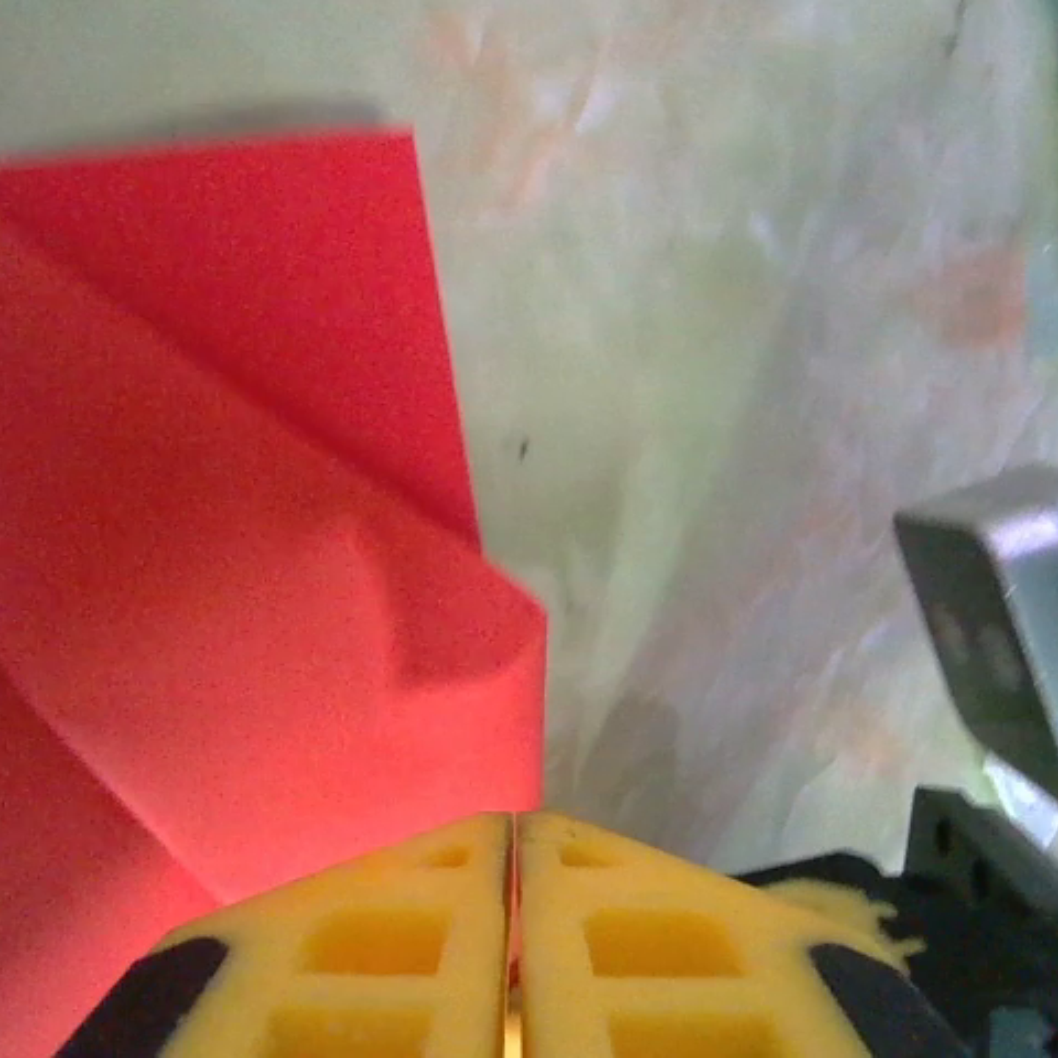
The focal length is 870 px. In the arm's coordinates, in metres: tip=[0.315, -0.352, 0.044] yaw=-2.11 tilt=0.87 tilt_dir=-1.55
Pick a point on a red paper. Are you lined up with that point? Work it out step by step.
Red paper: at (281, 677)
Spot straight below the gripper: (405, 753)
Offset right in the picture ≈ -0.015 m
Offset up in the picture ≈ 0.012 m
Picture right, in the arm's axes = (cos(yaw), sin(yaw)) = (cos(-2.11), sin(-2.11)) = (-0.513, -0.858)
Picture up, in the arm's axes = (-sin(yaw), cos(yaw)) = (0.858, -0.513)
Move = offset right * picture right + offset up * picture up = -0.015 * (-0.513, -0.858) + 0.012 * (0.858, -0.513) = (0.018, 0.007) m
Goal = tip + move = (0.315, -0.352) + (0.018, 0.007) = (0.333, -0.345) m
Distance to move = sqrt(0.018^2 + 0.007^2) = 0.019 m
Lined up (within 0.02 m)? 0.019 < 0.02, so yes
